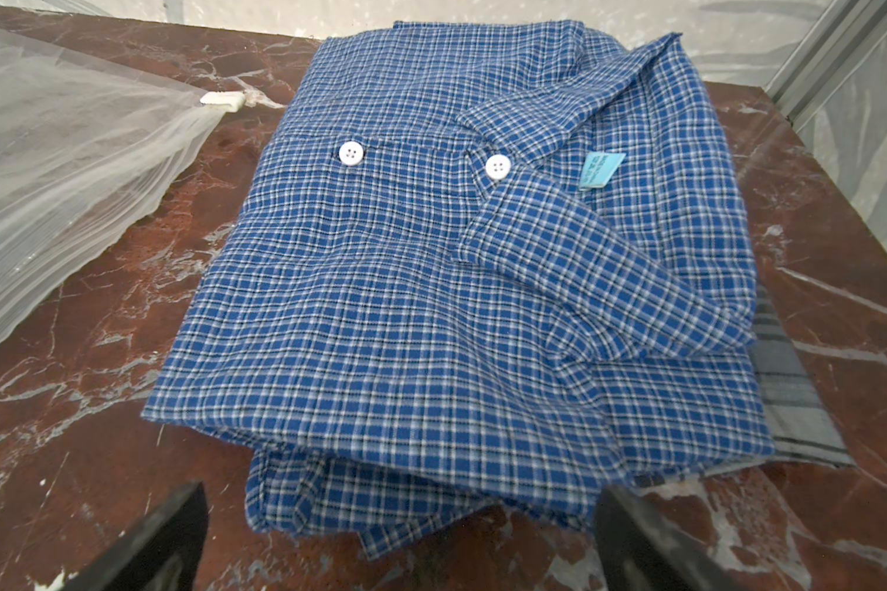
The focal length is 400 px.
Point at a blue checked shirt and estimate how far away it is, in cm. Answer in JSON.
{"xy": [455, 340], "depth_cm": 14.7}
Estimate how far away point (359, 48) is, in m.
0.282
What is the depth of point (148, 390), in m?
0.176
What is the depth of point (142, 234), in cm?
22.8
